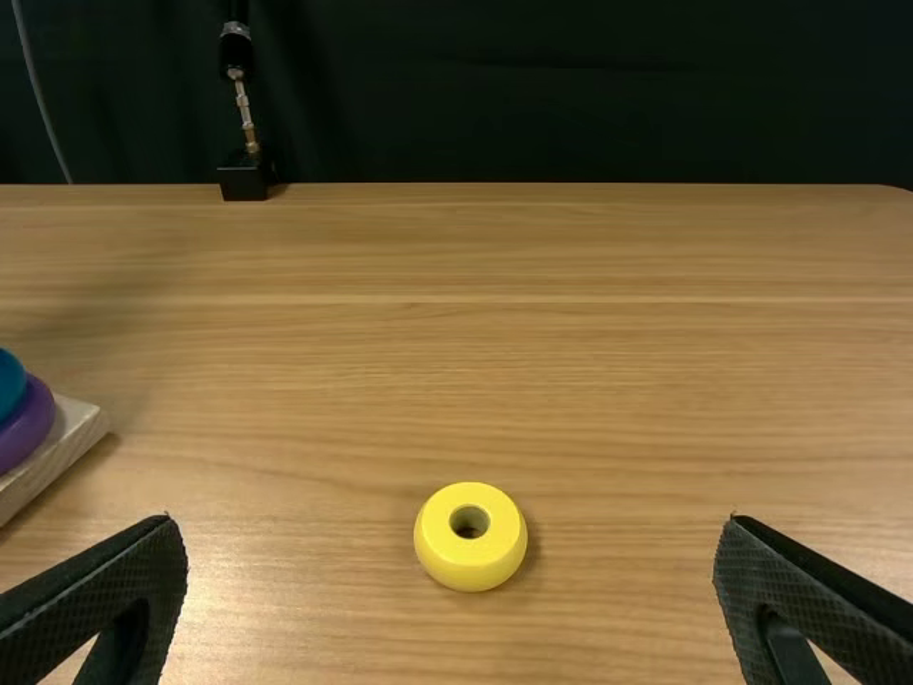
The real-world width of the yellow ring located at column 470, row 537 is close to 4.8 cm.
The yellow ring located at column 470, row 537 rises 2.1 cm from the work surface.
